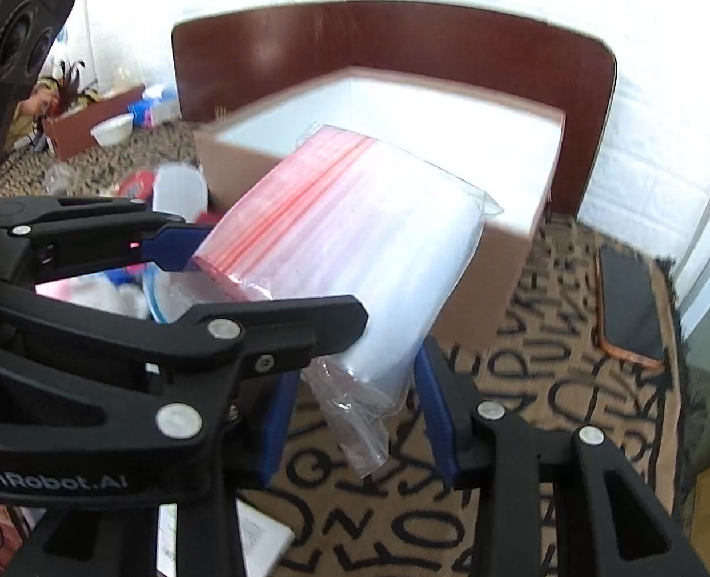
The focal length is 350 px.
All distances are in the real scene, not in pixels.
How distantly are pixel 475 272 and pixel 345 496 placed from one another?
158 mm

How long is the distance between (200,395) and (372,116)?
453 millimetres

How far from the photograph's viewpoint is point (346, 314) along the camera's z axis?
10.9 centimetres

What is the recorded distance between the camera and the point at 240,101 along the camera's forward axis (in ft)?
1.833

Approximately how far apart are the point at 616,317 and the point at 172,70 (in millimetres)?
919

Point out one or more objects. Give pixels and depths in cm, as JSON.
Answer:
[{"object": "phone", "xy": [629, 307], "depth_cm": 27.8}]

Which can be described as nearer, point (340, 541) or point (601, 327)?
point (340, 541)

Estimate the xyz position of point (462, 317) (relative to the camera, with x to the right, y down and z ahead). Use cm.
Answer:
(7.4, 2.1, 23.4)

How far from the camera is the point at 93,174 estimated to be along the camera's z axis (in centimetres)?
51.0

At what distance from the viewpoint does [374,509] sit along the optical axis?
7.23 inches

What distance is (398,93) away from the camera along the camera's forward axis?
393mm

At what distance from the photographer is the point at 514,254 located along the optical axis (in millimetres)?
182

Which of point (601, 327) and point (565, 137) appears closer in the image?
point (601, 327)

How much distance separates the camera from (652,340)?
0.816ft

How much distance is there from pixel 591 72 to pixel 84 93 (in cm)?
101.1

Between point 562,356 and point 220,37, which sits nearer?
point 562,356

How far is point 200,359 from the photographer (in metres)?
0.067

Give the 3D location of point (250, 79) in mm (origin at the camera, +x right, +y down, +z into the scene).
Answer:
(-184, -361, 515)
